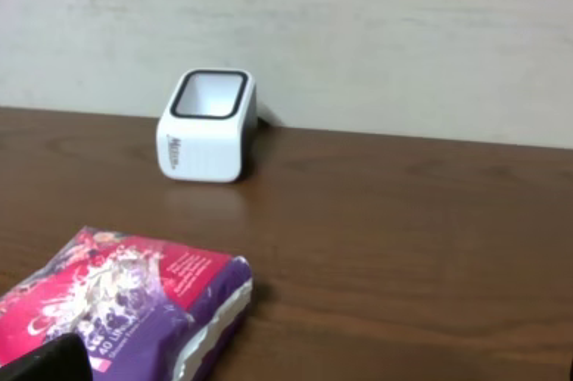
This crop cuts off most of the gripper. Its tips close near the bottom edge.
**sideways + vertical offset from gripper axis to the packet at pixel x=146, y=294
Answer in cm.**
left by 10.0 cm, then down by 8.7 cm

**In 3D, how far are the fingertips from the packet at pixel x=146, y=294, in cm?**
19.9 cm

